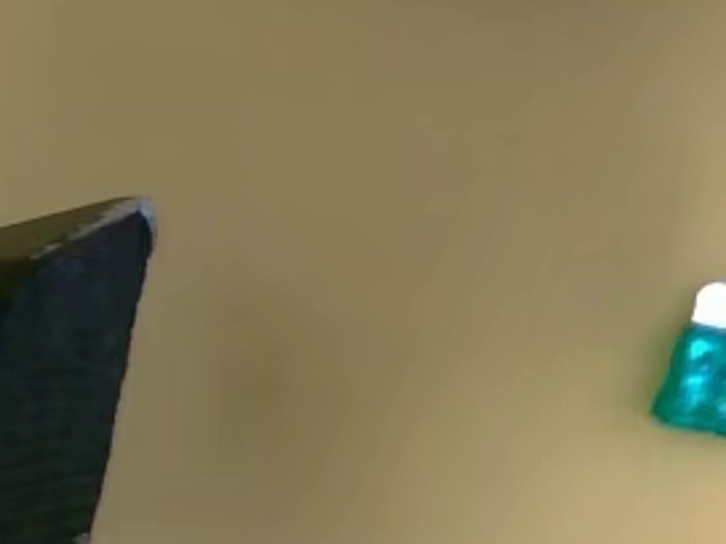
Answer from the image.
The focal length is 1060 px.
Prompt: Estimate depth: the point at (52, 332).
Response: 7.7 cm

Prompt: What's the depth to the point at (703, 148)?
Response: 11.4 cm

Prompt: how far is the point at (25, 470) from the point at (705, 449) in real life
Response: 8.0 cm

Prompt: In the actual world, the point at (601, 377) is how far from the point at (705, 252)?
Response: 1.8 cm

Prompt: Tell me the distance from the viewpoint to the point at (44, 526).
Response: 7.6 cm

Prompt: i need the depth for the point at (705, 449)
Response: 12.3 cm

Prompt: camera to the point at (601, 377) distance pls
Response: 11.9 cm

